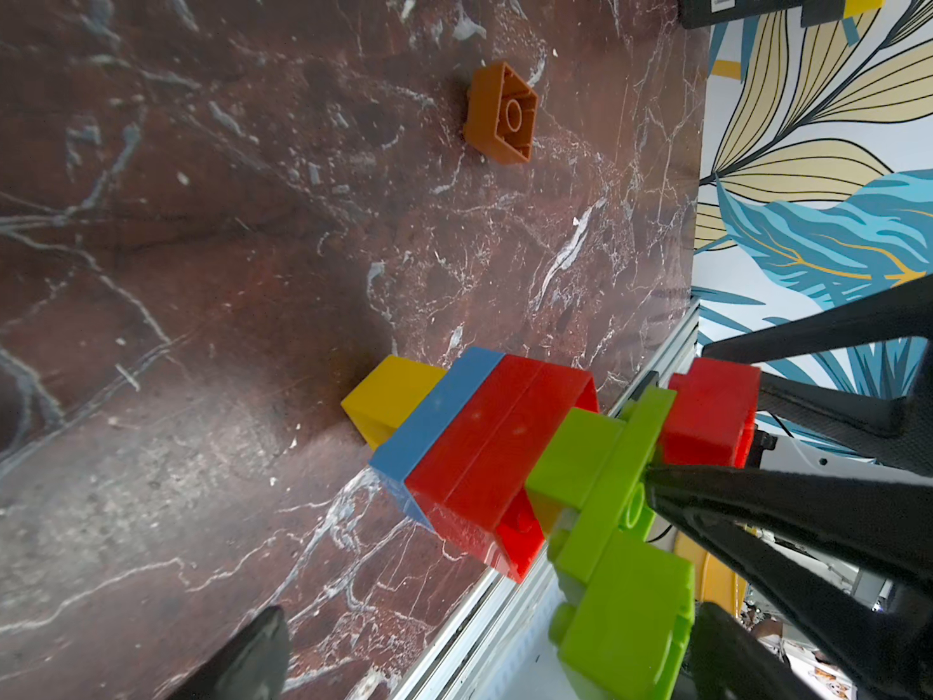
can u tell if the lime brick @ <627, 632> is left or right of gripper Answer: Right.
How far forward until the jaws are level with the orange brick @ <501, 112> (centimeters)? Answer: ~17.9 centimeters.
